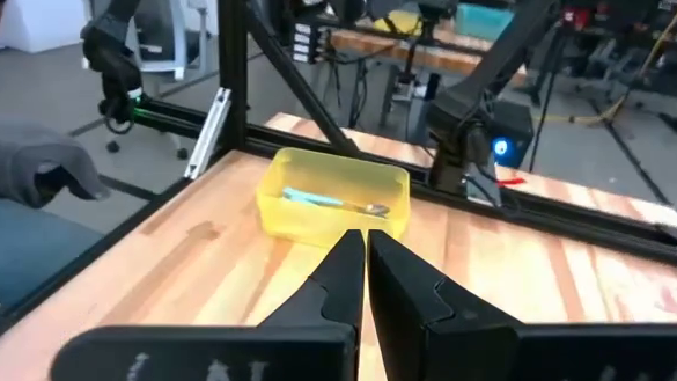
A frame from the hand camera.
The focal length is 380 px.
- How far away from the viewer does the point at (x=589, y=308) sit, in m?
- ~0.440 metres
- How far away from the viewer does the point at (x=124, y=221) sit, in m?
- ~0.467 metres
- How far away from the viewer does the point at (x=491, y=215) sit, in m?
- ~0.568 metres
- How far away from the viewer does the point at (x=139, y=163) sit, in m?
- ~2.039 metres
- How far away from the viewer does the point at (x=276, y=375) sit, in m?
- ~0.036 metres
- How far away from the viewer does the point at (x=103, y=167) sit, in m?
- ~1.966 metres
